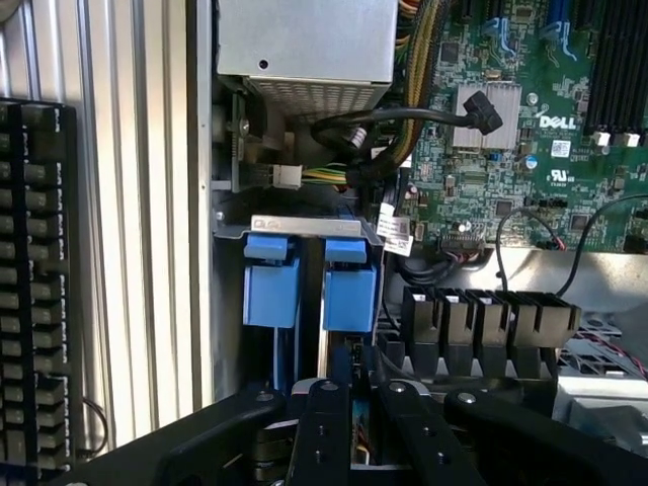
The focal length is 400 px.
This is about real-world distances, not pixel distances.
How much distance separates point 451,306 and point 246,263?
0.13m

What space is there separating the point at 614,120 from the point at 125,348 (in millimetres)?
432

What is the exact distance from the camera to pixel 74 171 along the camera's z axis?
0.31 metres

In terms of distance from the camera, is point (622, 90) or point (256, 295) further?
point (622, 90)

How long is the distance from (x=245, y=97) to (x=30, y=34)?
0.789 feet

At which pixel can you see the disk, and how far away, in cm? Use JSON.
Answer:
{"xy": [349, 286], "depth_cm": 16.8}

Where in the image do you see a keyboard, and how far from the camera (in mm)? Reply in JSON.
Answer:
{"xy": [41, 284], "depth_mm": 299}

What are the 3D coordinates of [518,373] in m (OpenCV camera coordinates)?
(0.117, 0.075, 0.236)

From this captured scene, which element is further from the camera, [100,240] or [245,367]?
[100,240]

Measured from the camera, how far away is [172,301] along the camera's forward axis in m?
0.34

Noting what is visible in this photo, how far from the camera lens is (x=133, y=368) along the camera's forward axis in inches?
14.05

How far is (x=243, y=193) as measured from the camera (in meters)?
0.18

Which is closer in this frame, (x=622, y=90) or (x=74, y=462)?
(x=622, y=90)

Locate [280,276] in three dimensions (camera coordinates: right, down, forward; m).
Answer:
(-0.018, 0.012, 0.167)

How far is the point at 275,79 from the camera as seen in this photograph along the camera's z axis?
0.14m

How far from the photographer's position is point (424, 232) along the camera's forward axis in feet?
1.00

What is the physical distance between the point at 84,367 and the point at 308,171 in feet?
0.93

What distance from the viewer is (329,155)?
0.964 ft

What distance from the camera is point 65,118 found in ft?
0.95
